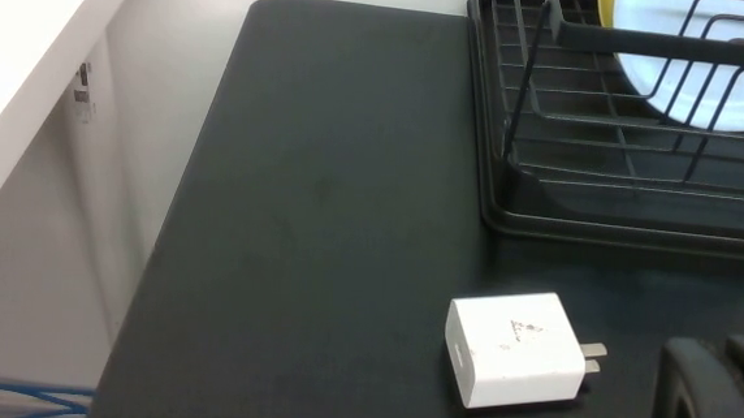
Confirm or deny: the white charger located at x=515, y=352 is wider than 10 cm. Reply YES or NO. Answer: NO
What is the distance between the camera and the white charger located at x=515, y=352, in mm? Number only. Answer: 357
